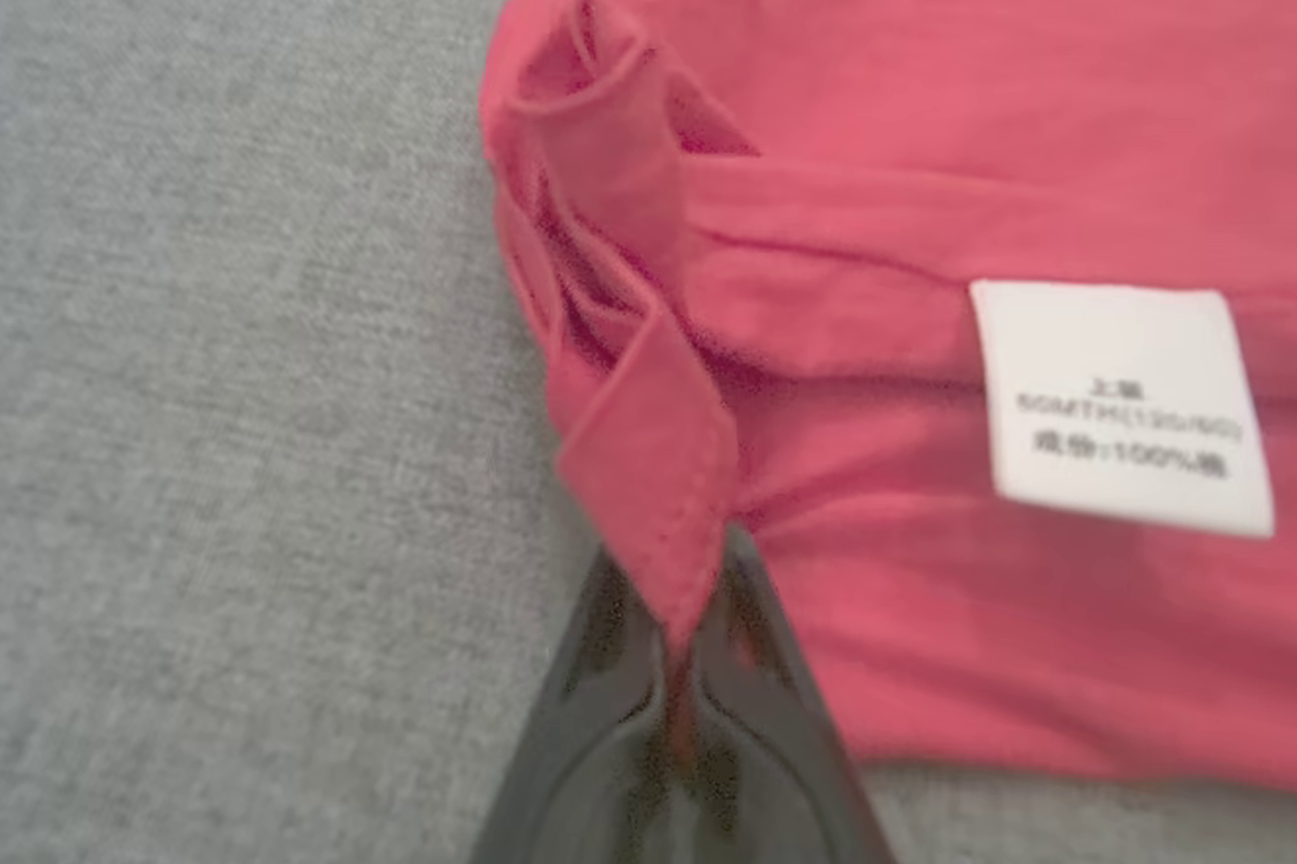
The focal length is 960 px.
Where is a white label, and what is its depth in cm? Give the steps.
Position in the image: (1121, 412)
Edges: (990, 400), (1254, 415)
Span in the image = sqrt((1254 - 990)^2 + (415 - 400)^2) = 264 px
Actual span: about 2.7 cm
Depth = focal length * actual span / span in the image = 960 * 2.7 / 264 = 9.8 cm
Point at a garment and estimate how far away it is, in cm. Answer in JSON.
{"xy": [949, 30], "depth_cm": 14.9}
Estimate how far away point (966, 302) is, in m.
0.10
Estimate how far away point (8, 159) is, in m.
0.11
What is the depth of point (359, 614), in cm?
9.0
